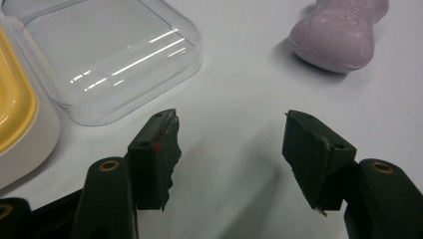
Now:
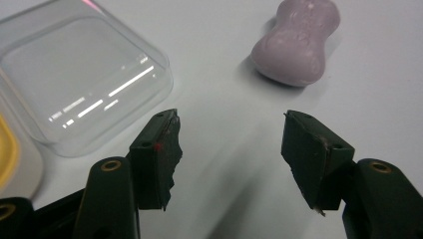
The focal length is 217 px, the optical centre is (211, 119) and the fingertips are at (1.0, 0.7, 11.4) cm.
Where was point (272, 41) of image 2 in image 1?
[317, 19]
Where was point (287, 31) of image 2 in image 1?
[334, 10]
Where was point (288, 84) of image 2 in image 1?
[329, 69]
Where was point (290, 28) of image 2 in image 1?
[337, 7]
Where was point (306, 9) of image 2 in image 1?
out of view
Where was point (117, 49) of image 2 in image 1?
[143, 20]
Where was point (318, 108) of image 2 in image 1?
[362, 97]
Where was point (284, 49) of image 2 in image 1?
[330, 28]
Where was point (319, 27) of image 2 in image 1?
[369, 9]
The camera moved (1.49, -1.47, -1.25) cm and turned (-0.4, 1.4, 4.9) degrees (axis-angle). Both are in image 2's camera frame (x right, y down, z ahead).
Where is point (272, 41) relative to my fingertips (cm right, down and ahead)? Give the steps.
Match in image 1: (317, 19)
Lens distortion: small
Without the rotation = (317, 19) rotated by (0.4, -1.4, -4.9) degrees = (302, 10)
Parallax in y = 10 − 41 = -31 px
Pixels from centre = 10 − 119 = -109 px
Depth = (focal length × move down − pixels from centre × move ahead) / parallax = (217 × (-1.47) − (-109) × (-1.25)) / (-31) = (-318.99 − 136.25) / (-31) = -455.24 / (-31) = 14.7 cm
Right of the camera = (x − centre x) × depth / focal length = (272 − 211) × 14.7 / 217 = 4.1 cm
Down from the camera = (y − centre y) × depth / focal length = (41 − 119) × 14.7 / 217 = -5.3 cm
From the fingertips = (right, down, depth) − fingertips = (4.1, -5.3, 14.7) − (1.0, 0.7, 11.4) = (3.1, -6.0, 3.3) cm
Would the fingertips close on that exact spot? no
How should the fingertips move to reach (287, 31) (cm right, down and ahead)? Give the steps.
Match in image 1: (334, 10)
Lens distortion: small
Without the rotation = (334, 10) rotated by (0.4, -1.4, -4.9) degrees = (318, 0)
Parallax in x = 318 − 287 = 31 px
Pixels from centre = 318 − 211 = 107 px
Depth = (focal length × move right − pixels from centre × move ahead) / parallax = (217 × 1.49 − 107 × (-1.25)) / 31 = (323.33 − (-133.75)) / 31 = 457.08 / 31 = 14.7 cm
Right of the camera = (x − centre x) × depth / focal length = (287 − 211) × 14.7 / 217 = 5.1 cm
Down from the camera = (y − centre y) × depth / focal length = (31 − 119) × 14.7 / 217 = -6.0 cm
From the fingertips = (right, down, depth) − fingertips = (5.1, -6.0, 14.7) − (1.0, 0.7, 11.4) = (4.1, -6.7, 3.3) cm
Would the fingertips close on that exact spot? no
